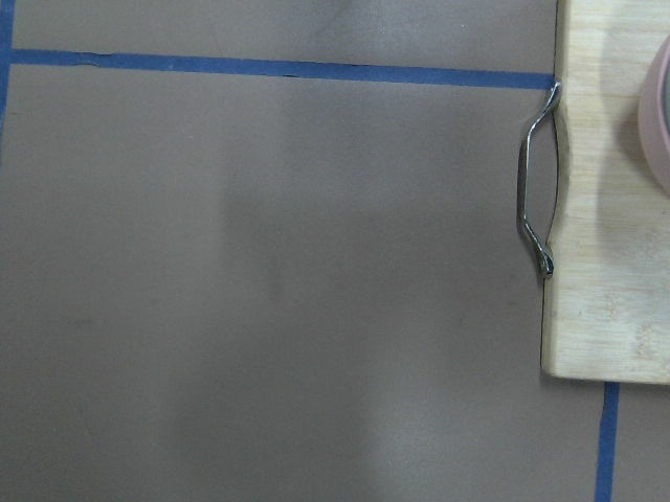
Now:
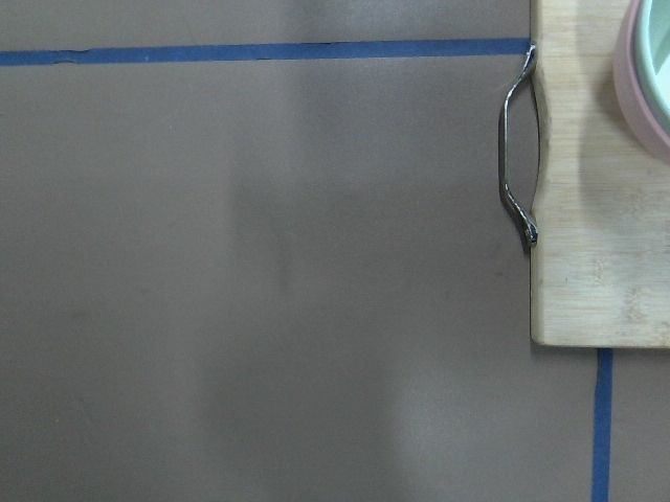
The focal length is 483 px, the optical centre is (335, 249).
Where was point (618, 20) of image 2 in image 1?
[642, 64]
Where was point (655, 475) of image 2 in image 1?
out of view
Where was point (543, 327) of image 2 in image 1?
[555, 359]
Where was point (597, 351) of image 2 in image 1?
[604, 385]
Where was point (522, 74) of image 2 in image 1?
[546, 110]
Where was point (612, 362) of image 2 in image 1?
[619, 395]
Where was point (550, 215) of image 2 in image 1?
[566, 249]
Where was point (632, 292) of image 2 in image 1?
[643, 328]
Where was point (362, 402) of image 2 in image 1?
[370, 424]
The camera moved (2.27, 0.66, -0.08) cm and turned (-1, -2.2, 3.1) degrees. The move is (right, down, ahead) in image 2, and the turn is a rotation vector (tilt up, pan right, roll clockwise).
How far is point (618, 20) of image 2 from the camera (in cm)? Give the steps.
In image 1: (642, 64)
Lens distortion: small
Without the rotation = (642, 64) rotated by (1, 2.2, -3.1) degrees = (660, 32)
Parallax in x = 660 - 618 = 42 px
Pixels from centre = 660 - 335 = 325 px
Depth = (focal length * move right - pixels from centre * move ahead) / parallax = (483 * 2.27 - 325 * (-0.08)) / 42 = (1096.41 - (-26)) / 42 = 1122.41 / 42 = 26.7 cm
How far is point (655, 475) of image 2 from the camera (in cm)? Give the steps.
In image 1: out of view, so can't triangulate
Depth by eye ~ 28.9 cm
